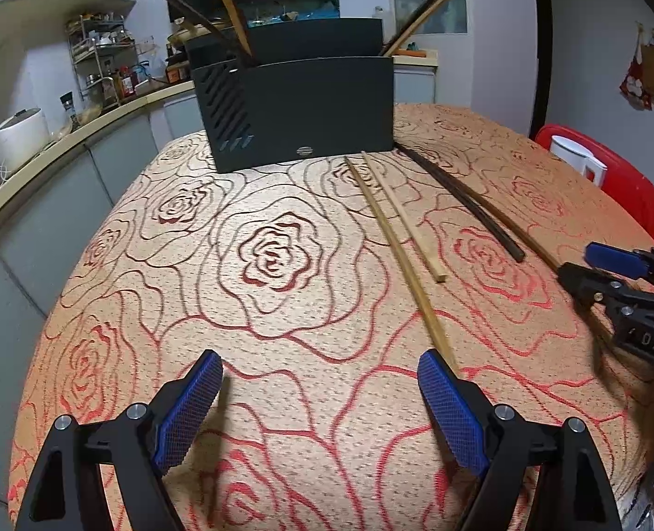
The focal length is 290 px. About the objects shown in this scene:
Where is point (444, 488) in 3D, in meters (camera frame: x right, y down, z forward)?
(0.046, 0.083, 0.077)

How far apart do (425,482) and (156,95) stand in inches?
50.98

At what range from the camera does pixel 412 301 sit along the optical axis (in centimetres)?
14.6

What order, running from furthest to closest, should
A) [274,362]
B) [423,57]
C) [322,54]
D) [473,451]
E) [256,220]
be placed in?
[423,57]
[322,54]
[256,220]
[274,362]
[473,451]

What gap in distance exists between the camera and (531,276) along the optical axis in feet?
0.501

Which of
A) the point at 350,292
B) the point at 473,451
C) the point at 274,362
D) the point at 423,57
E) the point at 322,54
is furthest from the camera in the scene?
the point at 423,57

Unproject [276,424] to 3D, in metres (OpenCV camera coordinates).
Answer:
(-0.020, 0.065, 0.103)

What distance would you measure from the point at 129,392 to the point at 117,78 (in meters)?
1.512

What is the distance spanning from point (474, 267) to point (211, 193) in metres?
0.239

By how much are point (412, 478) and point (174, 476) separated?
0.317 ft

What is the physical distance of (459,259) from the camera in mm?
168

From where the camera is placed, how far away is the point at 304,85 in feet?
0.809

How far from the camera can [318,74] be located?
240 mm

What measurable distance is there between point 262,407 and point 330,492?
0.047 metres

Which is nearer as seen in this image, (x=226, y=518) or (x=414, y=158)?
(x=226, y=518)

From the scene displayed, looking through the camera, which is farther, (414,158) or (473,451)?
(414,158)

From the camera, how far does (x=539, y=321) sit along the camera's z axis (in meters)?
0.128

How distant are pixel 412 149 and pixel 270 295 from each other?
26.0 centimetres

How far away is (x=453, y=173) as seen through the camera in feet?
0.857

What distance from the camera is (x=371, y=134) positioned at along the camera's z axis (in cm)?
29.5

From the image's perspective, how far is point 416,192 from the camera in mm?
233

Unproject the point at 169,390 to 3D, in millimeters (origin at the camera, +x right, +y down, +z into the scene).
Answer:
(-53, 42, 79)
